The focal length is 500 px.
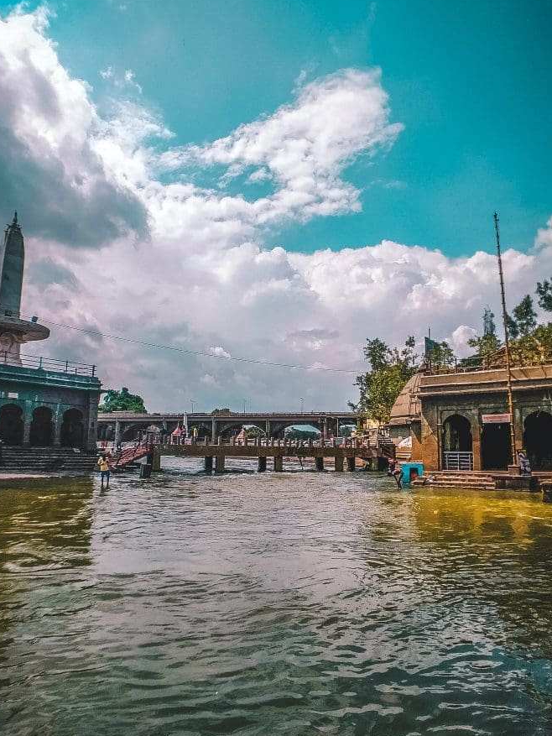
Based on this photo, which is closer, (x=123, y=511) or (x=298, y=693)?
(x=298, y=693)

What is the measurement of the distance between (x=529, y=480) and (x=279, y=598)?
24.8 metres

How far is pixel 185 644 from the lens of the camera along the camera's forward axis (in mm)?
5812

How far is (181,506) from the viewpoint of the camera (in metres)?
20.3

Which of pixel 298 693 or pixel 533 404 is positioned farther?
pixel 533 404

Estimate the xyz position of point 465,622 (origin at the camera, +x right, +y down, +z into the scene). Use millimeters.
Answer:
(2637, 3564, 6858)

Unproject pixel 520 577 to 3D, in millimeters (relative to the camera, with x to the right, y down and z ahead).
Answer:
(4593, 3967, 9317)

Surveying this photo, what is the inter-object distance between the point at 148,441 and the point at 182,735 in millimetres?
40518

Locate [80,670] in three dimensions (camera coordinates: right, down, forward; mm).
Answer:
(-2075, 3205, 5029)

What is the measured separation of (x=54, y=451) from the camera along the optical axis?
3656cm

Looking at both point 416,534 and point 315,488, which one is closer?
point 416,534

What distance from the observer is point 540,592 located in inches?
329

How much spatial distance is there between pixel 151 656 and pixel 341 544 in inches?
306

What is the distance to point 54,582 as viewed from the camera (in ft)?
27.1

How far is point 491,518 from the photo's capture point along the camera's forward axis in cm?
1774

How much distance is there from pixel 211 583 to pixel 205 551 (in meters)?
2.80

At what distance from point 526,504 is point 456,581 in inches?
602

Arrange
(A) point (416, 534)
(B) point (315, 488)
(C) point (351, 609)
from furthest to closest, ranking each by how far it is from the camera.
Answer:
(B) point (315, 488), (A) point (416, 534), (C) point (351, 609)

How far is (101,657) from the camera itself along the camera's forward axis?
5.35m

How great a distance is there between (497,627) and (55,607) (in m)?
6.25

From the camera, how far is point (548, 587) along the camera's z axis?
28.4 ft

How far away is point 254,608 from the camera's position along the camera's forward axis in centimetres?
720

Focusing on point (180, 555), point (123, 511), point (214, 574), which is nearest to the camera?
point (214, 574)
